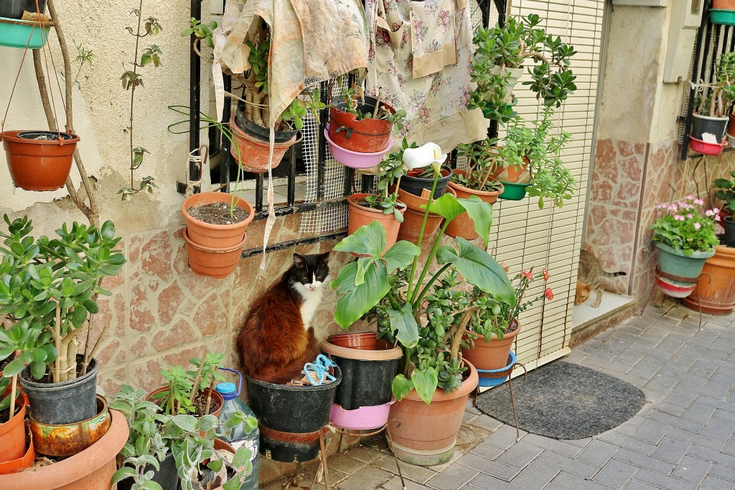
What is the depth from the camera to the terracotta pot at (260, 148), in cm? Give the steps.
Opposite edges: (230, 116), (301, 140)
Physical size across the view ≈ 28.0 cm
Size in pixels = sqrt((301 - 230)^2 + (140 - 116)^2) = 75 px
Focal length ≈ 730 px
Depth = focal length * physical size / size in pixels = 730 * 28.0 / 75 = 272.5 cm
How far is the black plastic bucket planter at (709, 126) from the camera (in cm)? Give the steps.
Opposite edges: (691, 126), (725, 130)
Physical size across the view ≈ 28.6 cm
Size in pixels = sqrt((725 - 691)^2 + (130 - 126)^2) = 34 px
Depth = focal length * physical size / size in pixels = 730 * 28.6 / 34 = 614.1 cm
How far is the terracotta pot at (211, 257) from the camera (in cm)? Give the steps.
Opposite edges: (184, 239), (246, 239)
Physical size across the view ≈ 23.3 cm
Size in pixels = 246 - 184 = 62 px
Depth = focal length * physical size / size in pixels = 730 * 23.3 / 62 = 274.3 cm
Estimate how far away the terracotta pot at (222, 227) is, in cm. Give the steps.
Opposite edges: (181, 213), (254, 213)
Physical size across the view ≈ 26.3 cm
Size in pixels = 254 - 181 = 73 px
Depth = focal length * physical size / size in pixels = 730 * 26.3 / 73 = 263.0 cm
